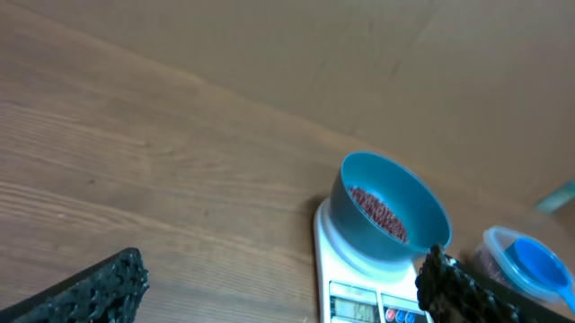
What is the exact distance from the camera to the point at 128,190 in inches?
13.45

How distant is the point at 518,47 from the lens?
599 millimetres

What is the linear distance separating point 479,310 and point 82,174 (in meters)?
0.386

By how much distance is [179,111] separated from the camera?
0.492 metres

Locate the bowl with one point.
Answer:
(349, 196)

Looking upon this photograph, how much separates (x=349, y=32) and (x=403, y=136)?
0.977 feet

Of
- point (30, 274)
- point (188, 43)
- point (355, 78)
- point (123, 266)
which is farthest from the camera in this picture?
point (355, 78)

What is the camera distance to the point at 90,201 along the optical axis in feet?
1.022

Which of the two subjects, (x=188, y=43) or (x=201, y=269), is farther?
(x=188, y=43)

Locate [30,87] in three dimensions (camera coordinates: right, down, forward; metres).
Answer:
(-0.350, -0.102, 0.391)

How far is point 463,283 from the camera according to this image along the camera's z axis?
76 mm

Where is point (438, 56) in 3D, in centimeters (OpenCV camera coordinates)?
(31.4, -22.1, 60.7)

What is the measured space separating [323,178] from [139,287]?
1.476 ft

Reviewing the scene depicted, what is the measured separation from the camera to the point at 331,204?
387 mm

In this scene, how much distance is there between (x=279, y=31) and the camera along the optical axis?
0.567m

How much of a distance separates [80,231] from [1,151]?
0.133 meters

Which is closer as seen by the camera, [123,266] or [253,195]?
[123,266]

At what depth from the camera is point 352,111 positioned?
0.680 metres
